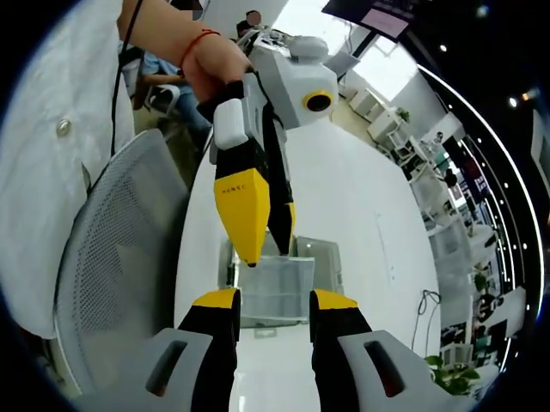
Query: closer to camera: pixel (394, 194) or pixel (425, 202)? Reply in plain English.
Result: Going with pixel (394, 194).
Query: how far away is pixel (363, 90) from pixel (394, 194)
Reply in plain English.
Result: Around 174.8 inches, point to point.
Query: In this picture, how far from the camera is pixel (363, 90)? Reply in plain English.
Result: About 139.4 inches from the camera.
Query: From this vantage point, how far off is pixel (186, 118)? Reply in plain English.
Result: It's about 33.9 inches away.
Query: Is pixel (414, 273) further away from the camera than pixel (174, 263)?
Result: yes
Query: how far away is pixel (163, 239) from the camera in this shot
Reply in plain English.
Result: It's 10.2 inches away.
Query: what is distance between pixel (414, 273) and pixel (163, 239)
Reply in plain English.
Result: Close to 33.0 inches.
